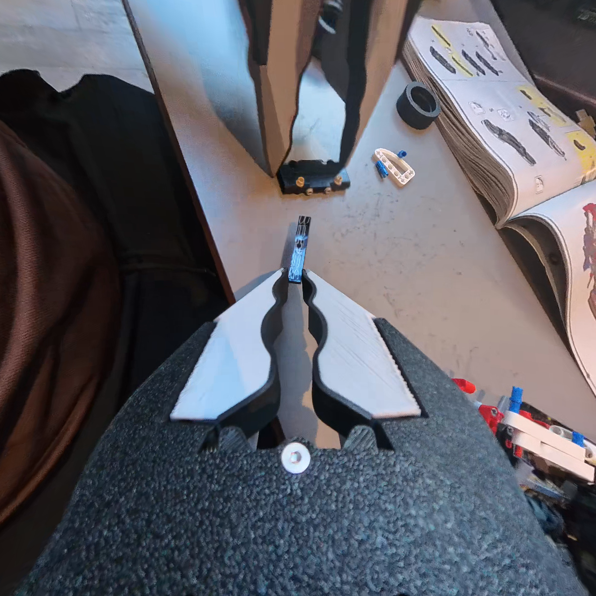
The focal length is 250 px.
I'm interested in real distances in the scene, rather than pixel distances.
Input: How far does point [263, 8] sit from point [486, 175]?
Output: 238 mm
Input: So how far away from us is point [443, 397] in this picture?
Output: 68 mm
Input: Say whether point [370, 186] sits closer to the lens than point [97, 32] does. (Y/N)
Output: Y
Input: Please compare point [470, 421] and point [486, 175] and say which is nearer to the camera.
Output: point [470, 421]
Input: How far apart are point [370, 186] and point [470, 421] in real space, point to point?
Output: 199 mm
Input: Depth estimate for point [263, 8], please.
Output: 111 mm
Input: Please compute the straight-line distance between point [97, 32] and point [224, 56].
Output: 1265 mm
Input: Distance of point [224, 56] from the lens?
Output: 200 mm
